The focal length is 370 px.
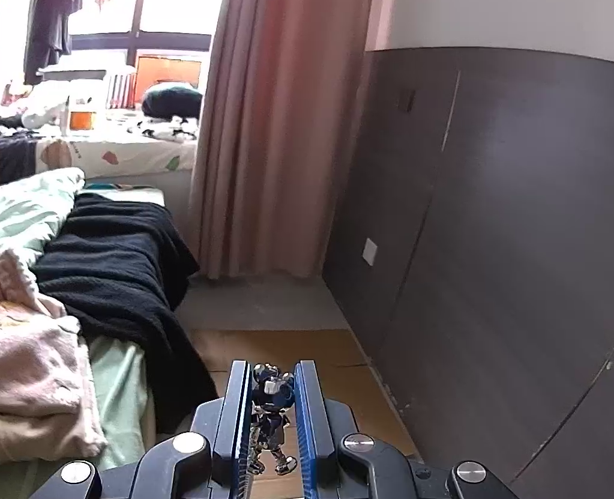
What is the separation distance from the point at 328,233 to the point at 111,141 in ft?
3.630

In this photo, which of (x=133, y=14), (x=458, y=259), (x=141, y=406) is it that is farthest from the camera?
(x=133, y=14)

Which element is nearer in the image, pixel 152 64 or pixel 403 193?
pixel 403 193

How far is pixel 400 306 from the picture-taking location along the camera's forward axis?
1.240 meters

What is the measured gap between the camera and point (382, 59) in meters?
1.377

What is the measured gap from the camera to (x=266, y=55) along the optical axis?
1.343 metres

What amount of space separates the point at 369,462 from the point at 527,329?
828mm

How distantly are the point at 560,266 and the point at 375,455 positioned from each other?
0.784m

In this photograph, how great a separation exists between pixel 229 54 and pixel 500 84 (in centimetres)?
97.9

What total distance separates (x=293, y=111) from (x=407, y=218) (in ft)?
2.179

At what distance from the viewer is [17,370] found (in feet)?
1.294

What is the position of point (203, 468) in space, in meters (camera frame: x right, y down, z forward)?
(-0.022, 0.048, 0.069)

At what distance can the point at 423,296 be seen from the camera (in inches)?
44.18

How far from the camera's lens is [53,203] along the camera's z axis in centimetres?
95.6

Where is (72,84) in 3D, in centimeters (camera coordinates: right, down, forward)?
(-107.1, -80.5, 135.9)

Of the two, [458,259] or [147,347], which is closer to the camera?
[147,347]

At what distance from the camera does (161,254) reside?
1.077 m

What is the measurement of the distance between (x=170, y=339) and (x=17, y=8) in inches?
80.92

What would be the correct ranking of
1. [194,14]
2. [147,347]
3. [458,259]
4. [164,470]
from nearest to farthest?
1. [164,470]
2. [147,347]
3. [458,259]
4. [194,14]

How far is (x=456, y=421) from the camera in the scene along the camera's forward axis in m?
0.894

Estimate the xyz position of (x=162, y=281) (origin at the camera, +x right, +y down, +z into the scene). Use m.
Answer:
(-0.441, 0.094, 1.066)

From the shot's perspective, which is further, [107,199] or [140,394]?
[107,199]

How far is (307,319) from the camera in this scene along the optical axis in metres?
1.592
